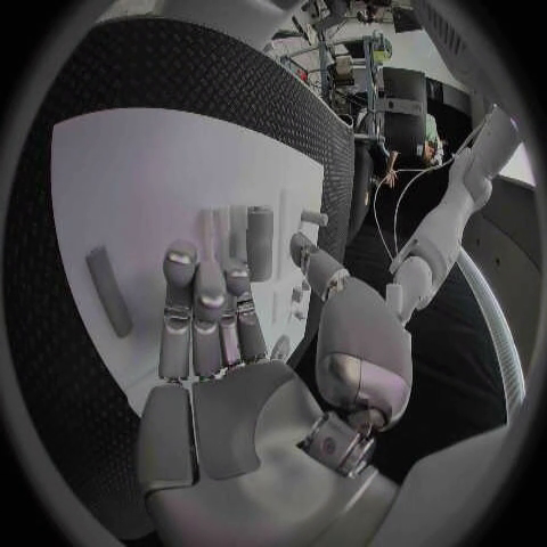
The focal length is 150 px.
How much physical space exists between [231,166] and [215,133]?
29mm

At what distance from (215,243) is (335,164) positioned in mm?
369

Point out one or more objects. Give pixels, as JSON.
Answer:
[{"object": "loose bar", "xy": [109, 292]}, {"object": "board", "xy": [137, 170]}]

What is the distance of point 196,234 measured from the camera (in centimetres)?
11.9

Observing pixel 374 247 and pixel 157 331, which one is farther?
pixel 374 247

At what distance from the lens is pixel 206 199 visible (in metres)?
0.118

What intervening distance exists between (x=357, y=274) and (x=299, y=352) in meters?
1.384

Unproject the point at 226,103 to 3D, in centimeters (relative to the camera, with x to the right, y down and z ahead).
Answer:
(-3.9, -12.3, 10.5)

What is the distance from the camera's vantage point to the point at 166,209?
9.4 cm

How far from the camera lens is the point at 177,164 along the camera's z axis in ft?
0.297

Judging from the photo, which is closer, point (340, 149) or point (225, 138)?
point (225, 138)

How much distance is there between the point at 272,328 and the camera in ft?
0.879

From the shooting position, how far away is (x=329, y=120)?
272 millimetres

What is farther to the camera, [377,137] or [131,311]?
[377,137]

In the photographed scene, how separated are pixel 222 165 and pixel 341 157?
15.86 inches

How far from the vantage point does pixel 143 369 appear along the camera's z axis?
9.8cm

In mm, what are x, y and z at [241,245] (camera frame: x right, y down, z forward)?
(-30, -23, 160)

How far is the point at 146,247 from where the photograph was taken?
0.291 ft
